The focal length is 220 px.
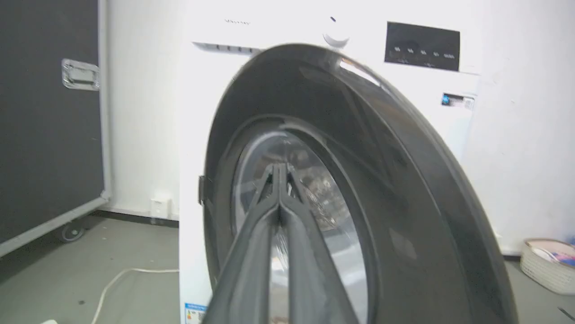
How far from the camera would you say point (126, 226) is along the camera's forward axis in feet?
3.635

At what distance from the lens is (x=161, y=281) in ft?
2.578

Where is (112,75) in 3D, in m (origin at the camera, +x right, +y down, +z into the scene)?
(-0.793, -0.376, 0.987)

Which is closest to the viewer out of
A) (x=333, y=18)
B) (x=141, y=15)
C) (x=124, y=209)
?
(x=333, y=18)

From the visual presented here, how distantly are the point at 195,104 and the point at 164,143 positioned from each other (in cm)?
70.2

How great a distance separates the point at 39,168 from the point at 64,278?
1.326 ft

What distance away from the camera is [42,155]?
2.430ft

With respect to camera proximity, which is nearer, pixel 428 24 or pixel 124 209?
pixel 428 24

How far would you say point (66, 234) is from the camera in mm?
913

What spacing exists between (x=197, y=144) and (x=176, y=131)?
0.644 metres

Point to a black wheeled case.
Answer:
[50, 134]

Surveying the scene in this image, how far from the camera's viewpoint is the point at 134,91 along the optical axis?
996 millimetres

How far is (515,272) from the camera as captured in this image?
3.185 ft

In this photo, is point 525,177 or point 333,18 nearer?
point 333,18

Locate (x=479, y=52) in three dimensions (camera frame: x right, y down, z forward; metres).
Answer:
(0.385, -0.205, 0.408)

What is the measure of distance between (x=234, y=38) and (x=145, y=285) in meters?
0.864

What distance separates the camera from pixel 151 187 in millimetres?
1095

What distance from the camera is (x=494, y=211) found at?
1.015 m
